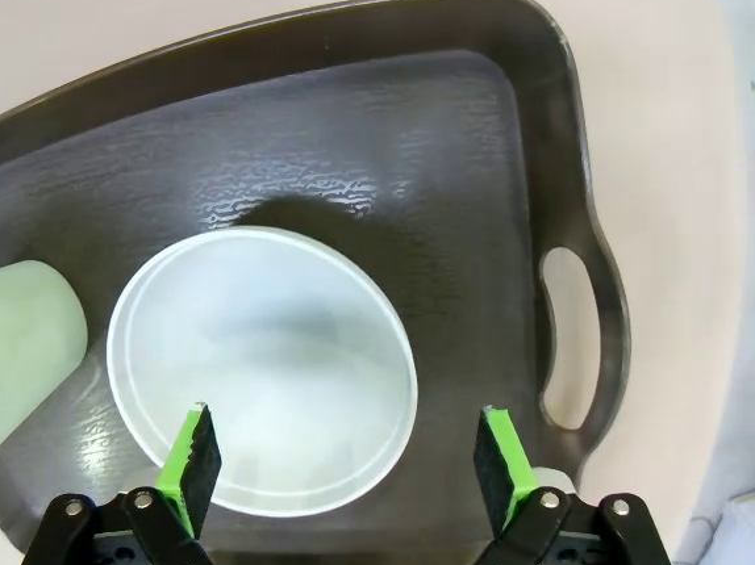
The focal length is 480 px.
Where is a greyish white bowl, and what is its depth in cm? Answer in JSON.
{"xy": [262, 369], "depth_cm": 21.3}
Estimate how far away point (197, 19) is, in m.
0.18
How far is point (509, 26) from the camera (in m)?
0.15
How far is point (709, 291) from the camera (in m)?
0.19
